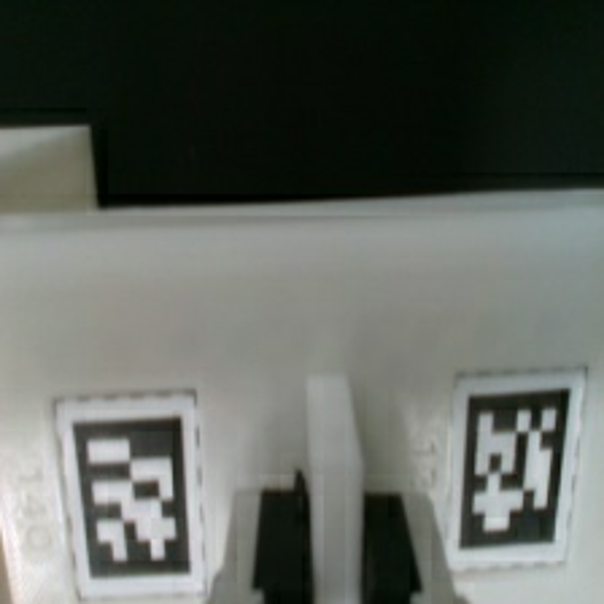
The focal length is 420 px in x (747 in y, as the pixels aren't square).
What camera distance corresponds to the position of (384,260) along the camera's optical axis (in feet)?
0.25

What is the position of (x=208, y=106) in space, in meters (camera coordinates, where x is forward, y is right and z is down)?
(0.127, -0.029, -0.032)

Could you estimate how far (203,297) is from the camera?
0.08 metres

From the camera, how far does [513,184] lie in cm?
13.3

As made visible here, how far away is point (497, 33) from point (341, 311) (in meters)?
0.08

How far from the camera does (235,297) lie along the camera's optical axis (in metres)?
0.08

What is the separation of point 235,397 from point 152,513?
0.071 feet

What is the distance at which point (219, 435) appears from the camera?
0.08 m

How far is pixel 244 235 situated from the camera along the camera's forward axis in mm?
76

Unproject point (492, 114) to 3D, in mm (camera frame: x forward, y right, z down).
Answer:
(129, 56, -31)

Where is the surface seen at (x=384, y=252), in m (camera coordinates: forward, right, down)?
(0.077, 0.014, -0.005)

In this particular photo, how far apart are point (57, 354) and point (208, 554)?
36 millimetres

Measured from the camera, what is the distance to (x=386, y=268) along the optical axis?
78mm

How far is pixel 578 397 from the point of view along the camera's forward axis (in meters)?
0.08

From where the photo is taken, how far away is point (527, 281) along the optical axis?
0.08 m

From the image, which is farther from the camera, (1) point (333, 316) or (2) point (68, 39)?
(2) point (68, 39)

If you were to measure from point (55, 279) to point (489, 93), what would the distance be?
0.12m

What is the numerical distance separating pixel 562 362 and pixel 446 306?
0.02 meters

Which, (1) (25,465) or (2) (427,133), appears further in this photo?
(2) (427,133)

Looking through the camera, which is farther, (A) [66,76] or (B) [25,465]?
(A) [66,76]

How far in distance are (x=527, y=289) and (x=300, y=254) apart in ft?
0.14
